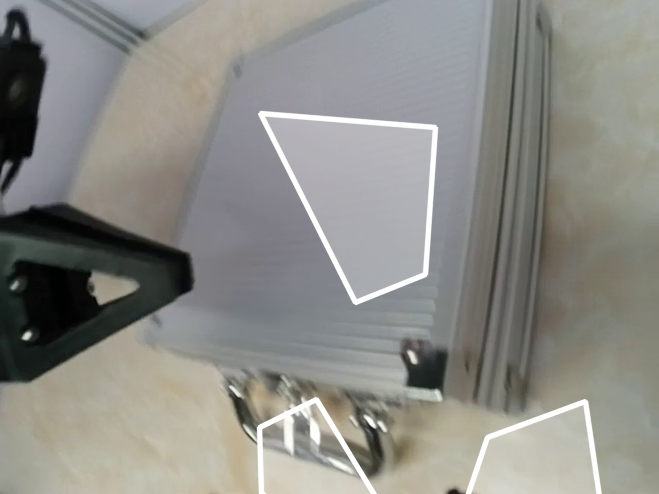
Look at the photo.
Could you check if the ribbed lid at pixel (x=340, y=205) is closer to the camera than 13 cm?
no
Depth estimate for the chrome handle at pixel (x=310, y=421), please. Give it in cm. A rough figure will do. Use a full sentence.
The depth at the chrome handle at pixel (x=310, y=421) is 24 cm.
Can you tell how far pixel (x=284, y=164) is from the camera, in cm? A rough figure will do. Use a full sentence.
The estimated depth of pixel (x=284, y=164) from the camera is 26 cm.
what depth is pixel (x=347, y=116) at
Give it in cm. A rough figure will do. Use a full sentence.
In this image, the depth of pixel (x=347, y=116) is roughly 24 cm.
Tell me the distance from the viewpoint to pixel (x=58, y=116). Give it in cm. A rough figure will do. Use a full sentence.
From the look of it, pixel (x=58, y=116) is 76 cm from the camera.
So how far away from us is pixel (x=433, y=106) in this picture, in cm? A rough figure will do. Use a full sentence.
From where the picture was taken, pixel (x=433, y=106) is about 20 cm away.
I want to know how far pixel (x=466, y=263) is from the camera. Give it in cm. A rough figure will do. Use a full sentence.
Looking through the camera, pixel (x=466, y=263) is about 17 cm away.
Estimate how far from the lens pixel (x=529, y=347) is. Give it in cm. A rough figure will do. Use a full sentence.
Seen from the camera, pixel (x=529, y=347) lies at a depth of 21 cm.
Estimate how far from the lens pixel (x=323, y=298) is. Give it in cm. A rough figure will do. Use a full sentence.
In this image, the depth of pixel (x=323, y=298) is roughly 21 cm.
